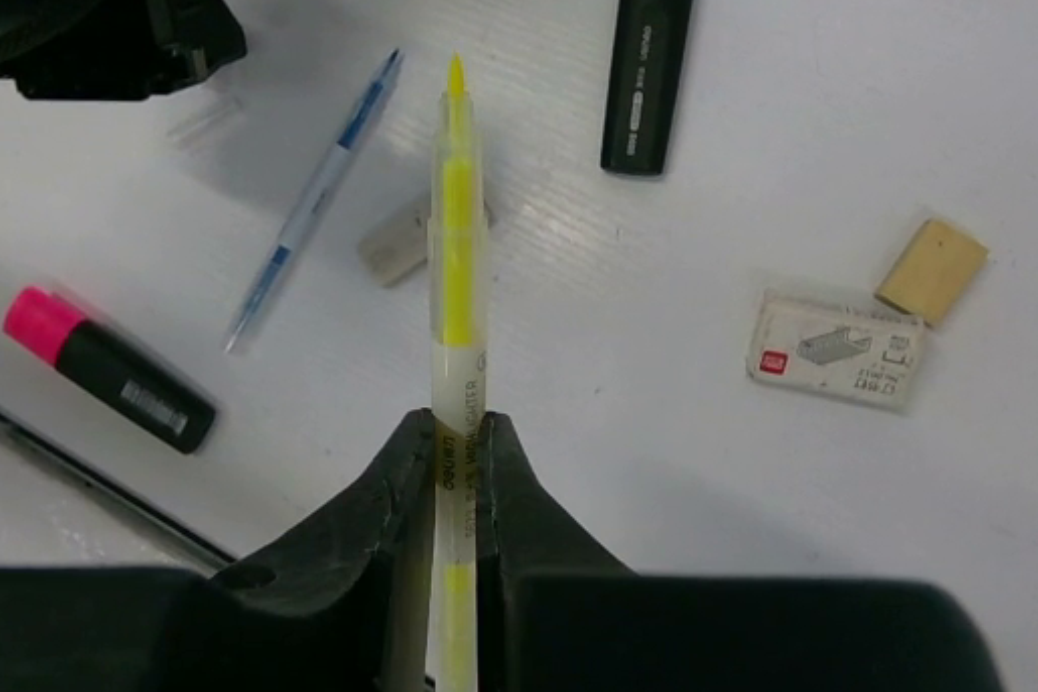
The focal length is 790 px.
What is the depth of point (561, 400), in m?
0.312
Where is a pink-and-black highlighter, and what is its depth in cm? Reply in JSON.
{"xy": [111, 368], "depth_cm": 34.0}
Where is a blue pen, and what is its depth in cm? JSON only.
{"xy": [313, 204], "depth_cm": 33.2}
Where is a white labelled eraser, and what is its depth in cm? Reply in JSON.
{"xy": [839, 346], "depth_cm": 27.1}
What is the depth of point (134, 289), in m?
0.354
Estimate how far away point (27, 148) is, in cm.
36.6
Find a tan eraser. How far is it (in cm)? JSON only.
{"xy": [934, 273], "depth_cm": 27.2}
